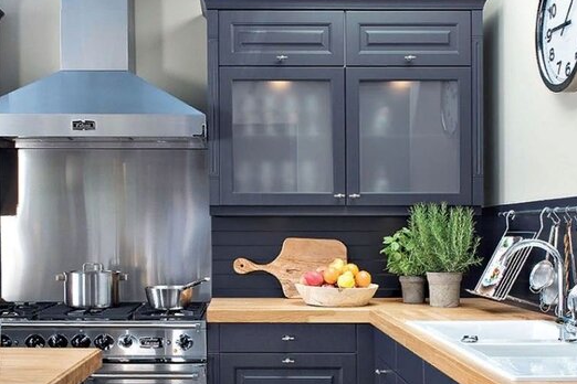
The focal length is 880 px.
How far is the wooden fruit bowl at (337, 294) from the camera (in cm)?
393.0
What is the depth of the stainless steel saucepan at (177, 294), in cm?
410.2
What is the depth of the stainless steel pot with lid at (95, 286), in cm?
414.8
